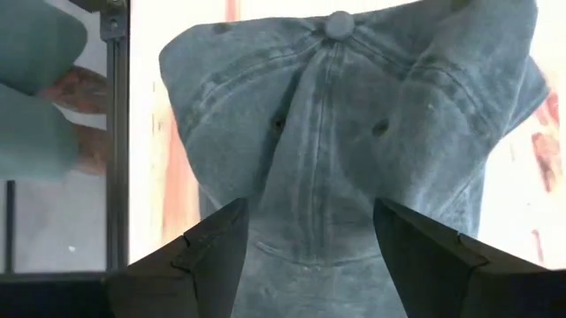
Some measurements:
How far across, left or right, is the top button located at (x=340, y=25) from the jaws, in cm?
right 1.8 centimeters
Are the gripper fingertips closer than 2.4 centimeters to the grey hat located at (x=342, y=109)?
nope
How far does the camera sit from the top button located at (x=340, y=25), in cm?
about 15.7 centimeters
